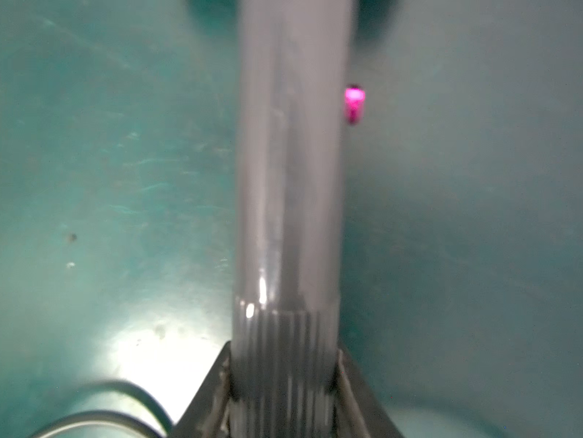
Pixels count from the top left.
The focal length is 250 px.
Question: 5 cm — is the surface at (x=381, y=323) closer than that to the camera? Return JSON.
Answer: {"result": false}

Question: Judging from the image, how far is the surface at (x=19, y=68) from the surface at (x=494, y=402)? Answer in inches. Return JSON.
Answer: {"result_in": 9.6}

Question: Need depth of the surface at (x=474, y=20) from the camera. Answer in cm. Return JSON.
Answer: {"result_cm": 10.1}

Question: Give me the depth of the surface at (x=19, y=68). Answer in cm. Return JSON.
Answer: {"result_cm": 10.6}

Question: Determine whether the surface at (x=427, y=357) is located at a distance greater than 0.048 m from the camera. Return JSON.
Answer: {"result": true}

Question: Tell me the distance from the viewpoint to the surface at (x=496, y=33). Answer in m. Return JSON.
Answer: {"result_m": 0.100}

